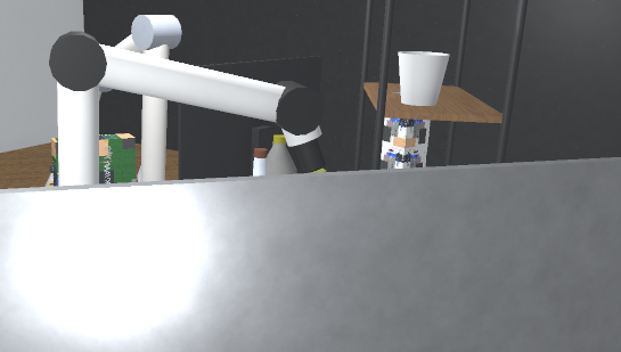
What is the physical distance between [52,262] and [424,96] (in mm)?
690

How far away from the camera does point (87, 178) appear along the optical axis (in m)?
1.179

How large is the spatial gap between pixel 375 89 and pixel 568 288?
1.745ft

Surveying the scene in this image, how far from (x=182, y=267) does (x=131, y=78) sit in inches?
16.21

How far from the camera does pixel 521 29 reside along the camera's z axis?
109.6 centimetres

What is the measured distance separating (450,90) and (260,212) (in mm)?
661

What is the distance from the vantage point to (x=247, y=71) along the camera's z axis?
1.765 m

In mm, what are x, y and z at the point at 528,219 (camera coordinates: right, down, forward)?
(358, 72, 1135)

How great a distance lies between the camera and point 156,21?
5.014ft

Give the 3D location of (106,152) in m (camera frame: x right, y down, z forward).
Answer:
(-0.475, -0.056, 1.531)

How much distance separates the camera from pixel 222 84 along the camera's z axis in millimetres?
1242

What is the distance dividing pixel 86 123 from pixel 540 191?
30.68 inches

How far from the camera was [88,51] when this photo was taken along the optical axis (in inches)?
43.64

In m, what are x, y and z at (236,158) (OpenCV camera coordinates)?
(-0.200, -0.046, 1.794)

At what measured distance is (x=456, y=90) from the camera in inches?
57.05

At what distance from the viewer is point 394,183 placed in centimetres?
101.8

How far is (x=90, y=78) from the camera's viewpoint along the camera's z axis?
1.120 meters
